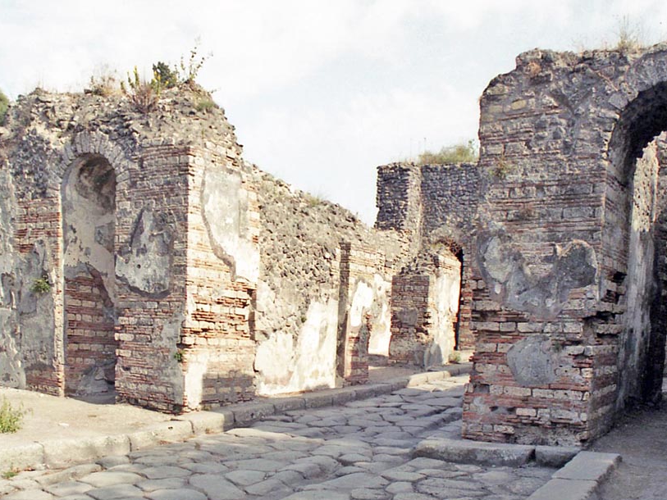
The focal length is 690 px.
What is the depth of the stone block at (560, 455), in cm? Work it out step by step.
Opposite edges: (534, 450), (579, 451)
Real size ≈ 38.0 cm
Size in the image = sqrt((579 - 534)^2 + (451 - 450)^2) = 45 px
Distance = focal length * real size / size in the image = 690 * 38.0 / 45 = 582.7 cm
